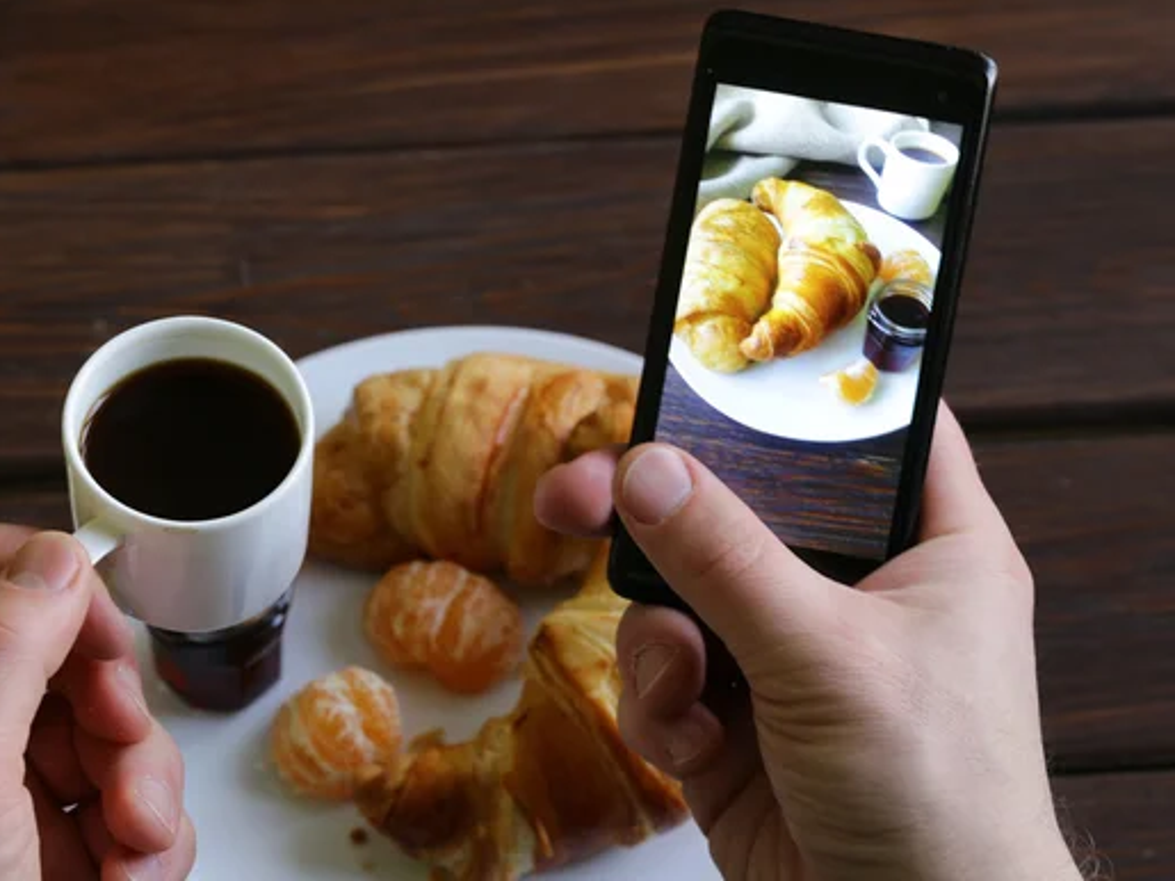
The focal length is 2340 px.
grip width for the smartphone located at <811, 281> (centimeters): 6.9
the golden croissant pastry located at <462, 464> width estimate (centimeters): 6.2
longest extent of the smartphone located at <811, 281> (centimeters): 14.2
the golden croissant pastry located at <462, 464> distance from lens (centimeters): 62.9
